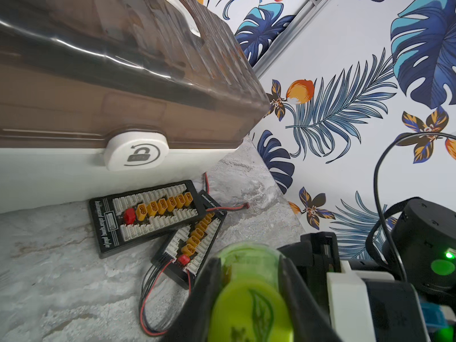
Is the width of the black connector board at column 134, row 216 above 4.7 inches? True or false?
false
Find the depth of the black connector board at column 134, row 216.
9.9 inches
